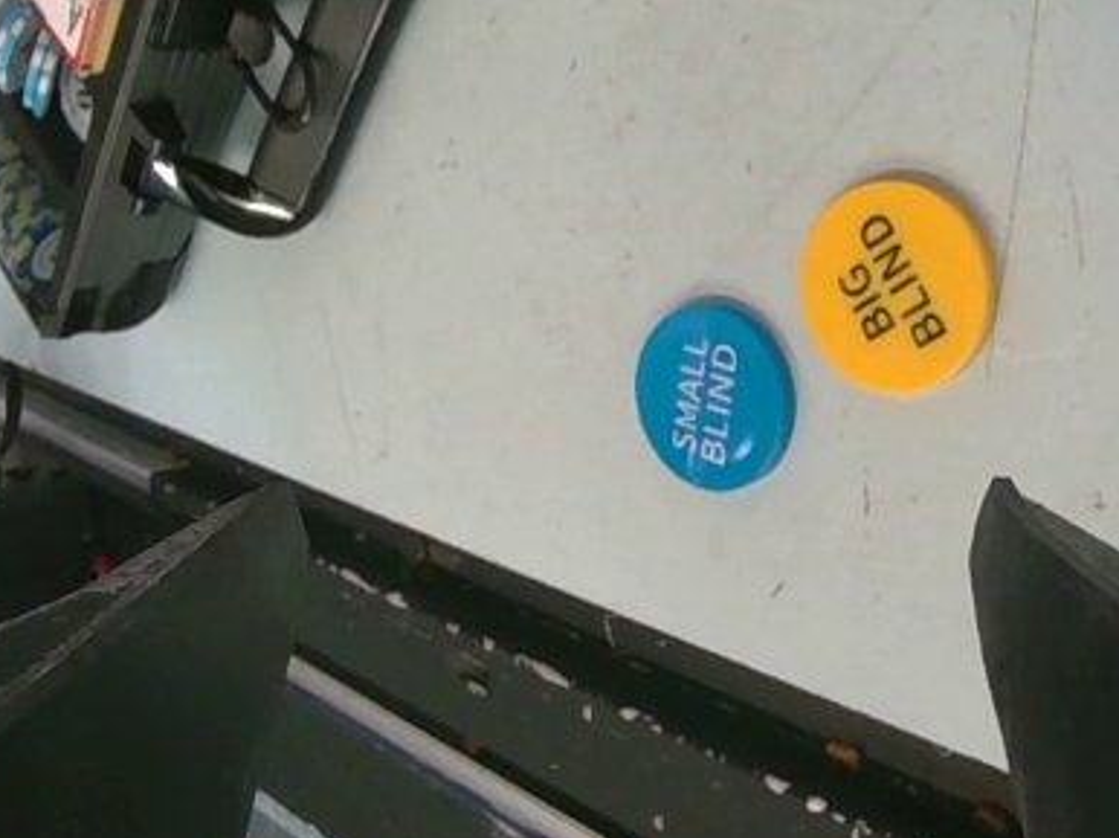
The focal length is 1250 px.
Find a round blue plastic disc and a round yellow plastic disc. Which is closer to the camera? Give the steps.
Round blue plastic disc: at (714, 390), depth ≈ 33.0 cm
Round yellow plastic disc: at (894, 279), depth ≈ 29.0 cm
Depths: 29.0 < 33.0
Answer: round yellow plastic disc
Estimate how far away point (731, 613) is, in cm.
34.5
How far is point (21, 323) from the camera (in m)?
0.63
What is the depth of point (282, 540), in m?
0.14
